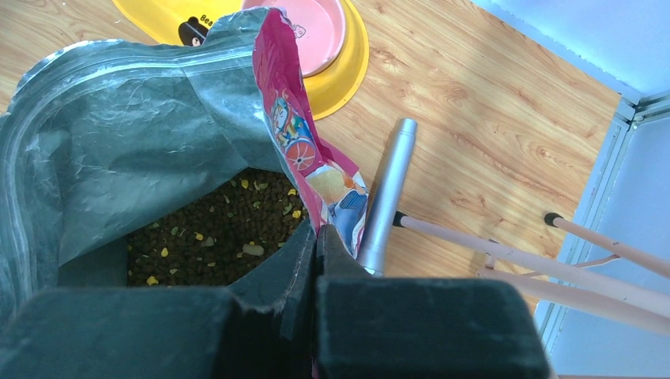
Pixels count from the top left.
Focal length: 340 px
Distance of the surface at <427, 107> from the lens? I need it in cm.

47.7 centimetres or so.

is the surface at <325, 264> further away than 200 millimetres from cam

No

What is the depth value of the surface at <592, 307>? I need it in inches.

The camera is 11.0 inches from the surface at <592, 307>.

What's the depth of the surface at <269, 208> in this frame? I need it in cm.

33.4 centimetres, roughly.

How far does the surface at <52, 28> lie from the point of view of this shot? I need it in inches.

Estimated at 16.2 inches.

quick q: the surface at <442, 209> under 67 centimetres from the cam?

Yes

